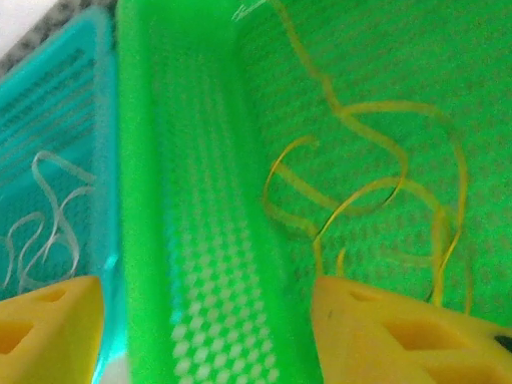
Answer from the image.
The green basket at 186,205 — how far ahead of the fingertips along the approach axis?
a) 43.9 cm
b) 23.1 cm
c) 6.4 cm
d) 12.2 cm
d
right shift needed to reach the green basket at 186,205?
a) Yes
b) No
b
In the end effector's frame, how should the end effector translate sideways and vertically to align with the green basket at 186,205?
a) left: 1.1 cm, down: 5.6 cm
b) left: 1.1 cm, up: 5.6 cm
a
